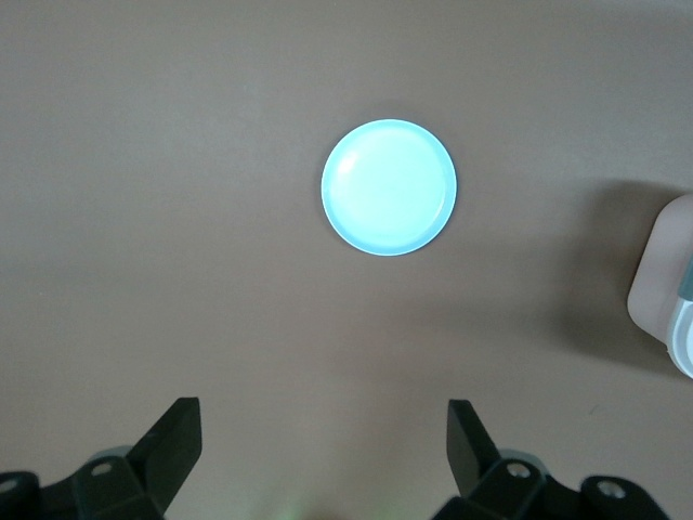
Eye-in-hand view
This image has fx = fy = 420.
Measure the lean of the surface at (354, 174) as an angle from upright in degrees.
87
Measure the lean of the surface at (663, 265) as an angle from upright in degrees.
9
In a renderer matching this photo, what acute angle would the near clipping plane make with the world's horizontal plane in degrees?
10
